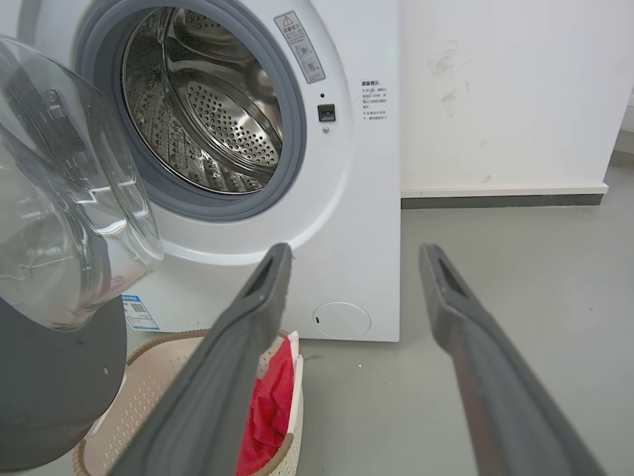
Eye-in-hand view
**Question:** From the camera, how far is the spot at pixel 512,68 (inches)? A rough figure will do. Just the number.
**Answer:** 33

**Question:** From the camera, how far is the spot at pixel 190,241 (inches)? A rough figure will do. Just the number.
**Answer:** 24

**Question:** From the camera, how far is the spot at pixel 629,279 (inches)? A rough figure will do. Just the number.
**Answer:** 28

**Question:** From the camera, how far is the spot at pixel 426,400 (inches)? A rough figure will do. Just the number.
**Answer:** 23

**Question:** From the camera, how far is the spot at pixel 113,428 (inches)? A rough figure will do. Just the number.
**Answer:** 20

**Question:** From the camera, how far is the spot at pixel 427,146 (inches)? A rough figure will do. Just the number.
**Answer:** 39

